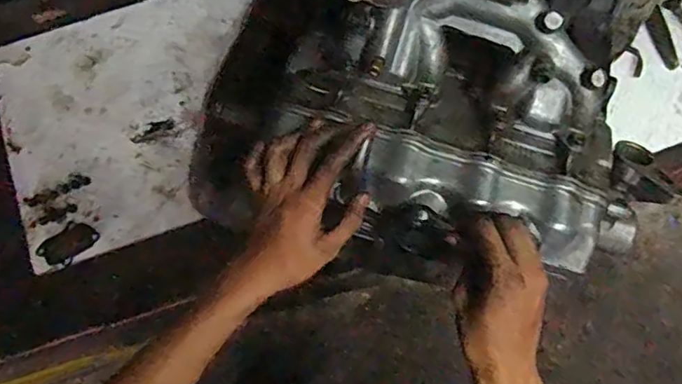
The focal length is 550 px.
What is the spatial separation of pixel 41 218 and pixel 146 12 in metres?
0.346

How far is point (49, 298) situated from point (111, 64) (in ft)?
1.144

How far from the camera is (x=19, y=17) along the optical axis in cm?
79.8

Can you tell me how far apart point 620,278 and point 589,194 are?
1145 millimetres

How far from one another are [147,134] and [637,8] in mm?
720

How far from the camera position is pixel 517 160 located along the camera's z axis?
48.6 cm

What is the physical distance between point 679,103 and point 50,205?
35.40 inches

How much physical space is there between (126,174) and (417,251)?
477 mm

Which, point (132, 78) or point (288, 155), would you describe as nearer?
point (288, 155)

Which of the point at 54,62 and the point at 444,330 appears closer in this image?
the point at 444,330

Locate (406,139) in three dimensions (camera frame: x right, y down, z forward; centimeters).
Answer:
(5.9, -4.7, 49.0)

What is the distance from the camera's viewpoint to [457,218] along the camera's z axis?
48.6 cm

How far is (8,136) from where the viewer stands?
2.593 ft

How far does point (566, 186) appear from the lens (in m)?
0.488

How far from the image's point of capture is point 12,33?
2.654 ft

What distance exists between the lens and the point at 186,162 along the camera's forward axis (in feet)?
2.589

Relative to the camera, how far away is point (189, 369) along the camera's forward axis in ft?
1.488

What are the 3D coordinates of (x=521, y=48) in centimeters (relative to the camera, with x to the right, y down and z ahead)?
(15.7, -12.5, 47.6)

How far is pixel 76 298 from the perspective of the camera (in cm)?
75.8

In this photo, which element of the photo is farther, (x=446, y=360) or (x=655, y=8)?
(x=655, y=8)

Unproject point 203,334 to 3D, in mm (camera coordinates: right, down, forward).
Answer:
(-112, 116, 456)
